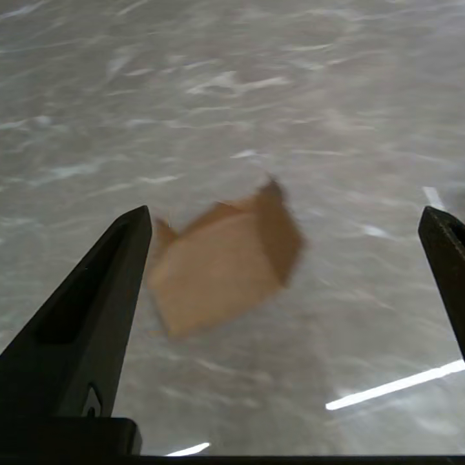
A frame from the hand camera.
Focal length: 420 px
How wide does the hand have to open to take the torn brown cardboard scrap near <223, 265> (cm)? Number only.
7.7
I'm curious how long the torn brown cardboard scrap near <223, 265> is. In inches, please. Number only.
4.3
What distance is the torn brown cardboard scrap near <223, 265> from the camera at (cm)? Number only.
28.6
